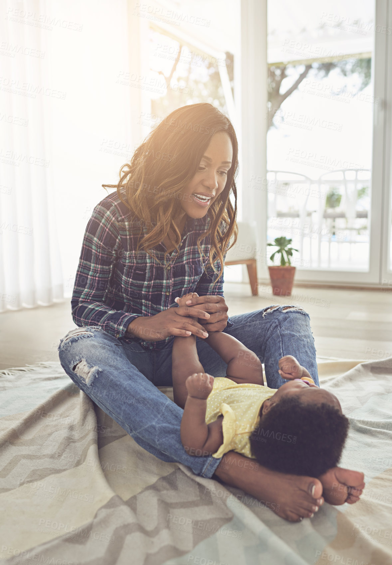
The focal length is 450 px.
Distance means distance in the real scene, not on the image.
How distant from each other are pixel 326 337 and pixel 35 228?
179 cm

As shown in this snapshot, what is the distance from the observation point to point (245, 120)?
11.6 ft

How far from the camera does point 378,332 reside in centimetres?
213

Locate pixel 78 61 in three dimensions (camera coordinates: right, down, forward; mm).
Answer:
(-776, -1450, 2967)

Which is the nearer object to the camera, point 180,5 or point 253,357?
point 253,357

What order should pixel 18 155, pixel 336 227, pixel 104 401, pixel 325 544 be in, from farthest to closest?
pixel 336 227 > pixel 18 155 > pixel 104 401 > pixel 325 544

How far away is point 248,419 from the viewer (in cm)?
82

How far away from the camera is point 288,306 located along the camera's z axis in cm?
126

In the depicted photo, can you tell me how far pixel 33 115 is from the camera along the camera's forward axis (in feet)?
8.64

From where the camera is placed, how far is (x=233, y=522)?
2.55ft

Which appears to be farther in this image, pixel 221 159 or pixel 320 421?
pixel 221 159

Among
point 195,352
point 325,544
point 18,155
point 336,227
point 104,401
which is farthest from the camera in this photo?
point 336,227

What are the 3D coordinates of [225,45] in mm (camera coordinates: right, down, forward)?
(239, -1902, 3619)

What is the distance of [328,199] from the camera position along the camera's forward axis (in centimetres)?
345

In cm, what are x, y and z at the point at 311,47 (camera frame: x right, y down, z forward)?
(85, -172, 330)

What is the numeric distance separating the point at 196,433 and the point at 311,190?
9.75 feet

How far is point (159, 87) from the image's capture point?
371 cm

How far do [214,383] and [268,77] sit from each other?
10.1 feet

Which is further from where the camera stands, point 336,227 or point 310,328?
point 336,227

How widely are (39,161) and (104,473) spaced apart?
2206 mm

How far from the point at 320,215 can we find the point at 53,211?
1.97 m

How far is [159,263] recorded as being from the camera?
120 cm

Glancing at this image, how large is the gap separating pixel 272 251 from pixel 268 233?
14 centimetres
